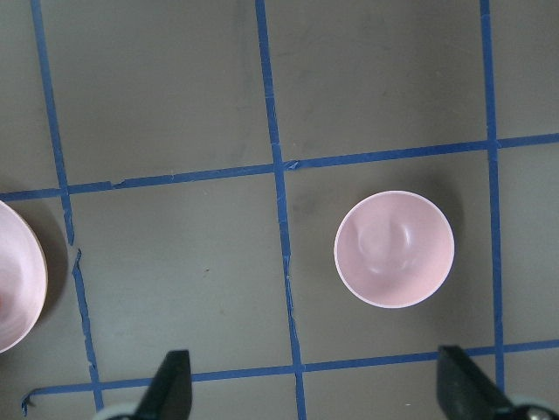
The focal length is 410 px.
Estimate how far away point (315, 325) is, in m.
0.47
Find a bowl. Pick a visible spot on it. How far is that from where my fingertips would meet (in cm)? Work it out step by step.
Where the fingertips would meet: pixel (311, 357), depth ≈ 16.0 cm
Bowl: pixel (395, 240), depth ≈ 44.8 cm
Ahead = object depth - fingertip depth = 44.8 - 16.0 = 28.8 cm
Right of the fingertips ≈ 11.4 cm
Down from the fingertips ≈ -2.6 cm
Total distance = sqrt(ahead^2 + right^2 + down^2) = sqrt(28.8^2 + 11.4^2 + (-2.6)^2) = 31.1 cm
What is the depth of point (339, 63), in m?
0.43
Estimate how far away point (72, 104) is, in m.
0.44
